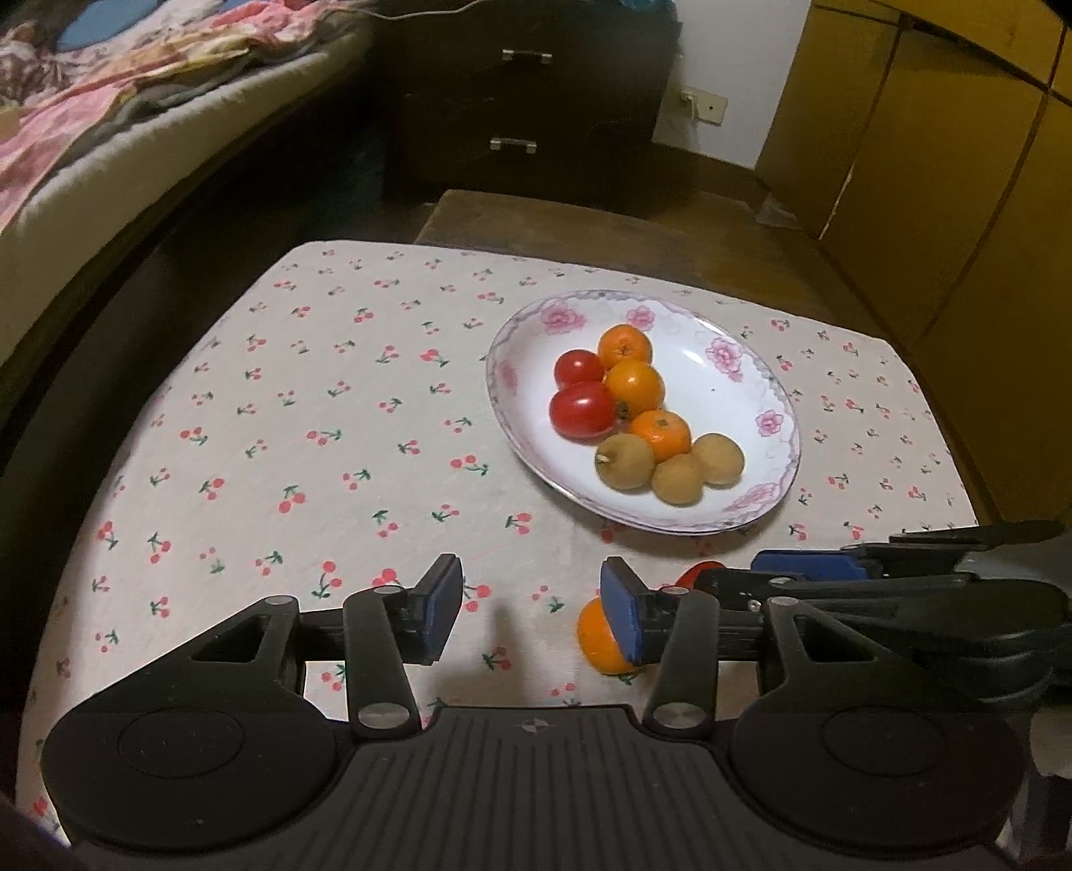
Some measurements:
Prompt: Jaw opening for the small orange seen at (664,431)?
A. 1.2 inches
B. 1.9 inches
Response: A

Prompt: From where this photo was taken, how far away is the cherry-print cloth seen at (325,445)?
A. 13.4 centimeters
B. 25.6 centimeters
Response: B

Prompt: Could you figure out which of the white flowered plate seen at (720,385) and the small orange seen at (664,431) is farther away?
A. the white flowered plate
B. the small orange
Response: A

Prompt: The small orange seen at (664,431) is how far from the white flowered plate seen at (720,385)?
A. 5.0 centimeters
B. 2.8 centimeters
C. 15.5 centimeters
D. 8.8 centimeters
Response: D

